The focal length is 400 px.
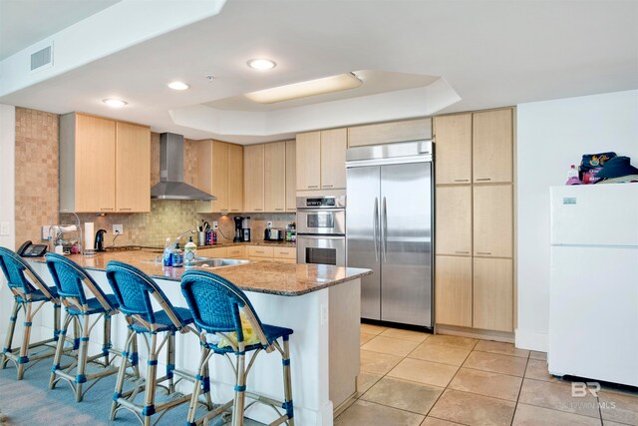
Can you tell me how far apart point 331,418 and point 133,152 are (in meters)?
3.53

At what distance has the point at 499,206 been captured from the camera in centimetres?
383

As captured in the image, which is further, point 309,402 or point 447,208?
point 447,208

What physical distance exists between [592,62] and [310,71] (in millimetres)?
1927

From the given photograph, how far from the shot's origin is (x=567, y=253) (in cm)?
295

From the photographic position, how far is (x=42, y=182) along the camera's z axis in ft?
12.8

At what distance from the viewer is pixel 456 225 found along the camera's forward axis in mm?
4008

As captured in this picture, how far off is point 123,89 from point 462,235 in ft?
11.0

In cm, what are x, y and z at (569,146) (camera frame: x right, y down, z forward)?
(221, -59, 352)

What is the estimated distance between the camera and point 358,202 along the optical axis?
4.48 meters

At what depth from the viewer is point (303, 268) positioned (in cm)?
281

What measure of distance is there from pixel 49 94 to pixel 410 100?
3326 millimetres

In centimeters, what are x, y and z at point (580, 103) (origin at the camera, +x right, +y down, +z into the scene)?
(227, -95, 347)

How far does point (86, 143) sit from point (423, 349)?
3.83 metres

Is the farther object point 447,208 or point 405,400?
point 447,208

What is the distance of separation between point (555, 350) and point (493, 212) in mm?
1359

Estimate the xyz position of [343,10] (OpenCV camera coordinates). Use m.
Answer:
(0.12, -1.02, 2.01)

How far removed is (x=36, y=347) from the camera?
3594 mm

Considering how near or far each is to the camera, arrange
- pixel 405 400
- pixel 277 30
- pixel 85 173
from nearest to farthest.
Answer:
pixel 277 30 → pixel 405 400 → pixel 85 173

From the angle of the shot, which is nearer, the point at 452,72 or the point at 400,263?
the point at 452,72

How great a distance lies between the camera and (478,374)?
122 inches

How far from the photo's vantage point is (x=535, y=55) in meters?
2.60

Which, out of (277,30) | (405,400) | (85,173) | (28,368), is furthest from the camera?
(85,173)
